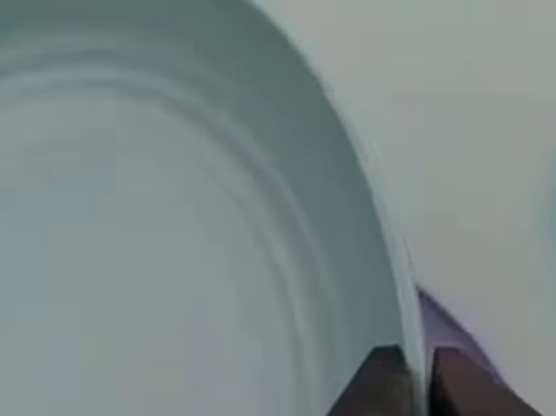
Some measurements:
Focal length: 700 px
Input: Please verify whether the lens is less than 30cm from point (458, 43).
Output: Nope.
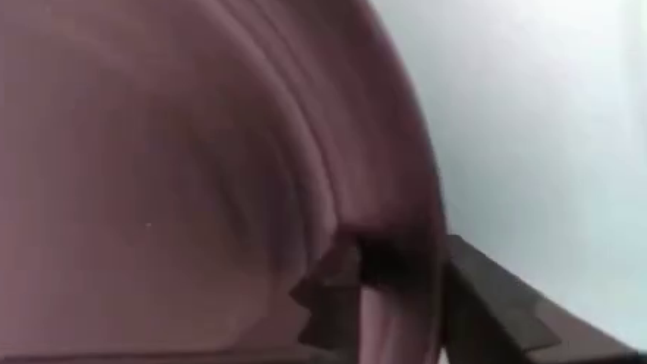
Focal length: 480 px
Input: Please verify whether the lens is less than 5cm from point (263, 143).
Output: Nope.
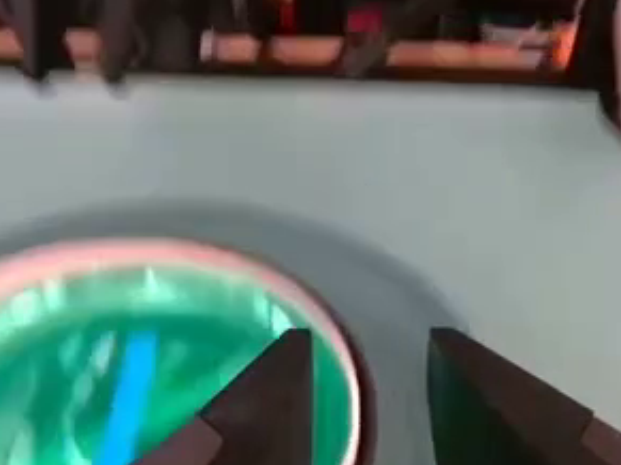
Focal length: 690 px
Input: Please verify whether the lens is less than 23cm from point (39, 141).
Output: Nope.
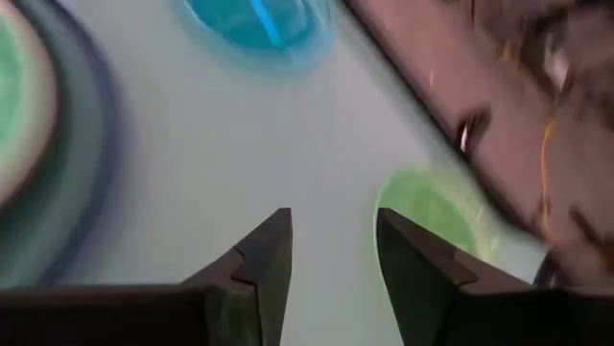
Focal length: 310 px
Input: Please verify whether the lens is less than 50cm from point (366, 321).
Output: Yep.
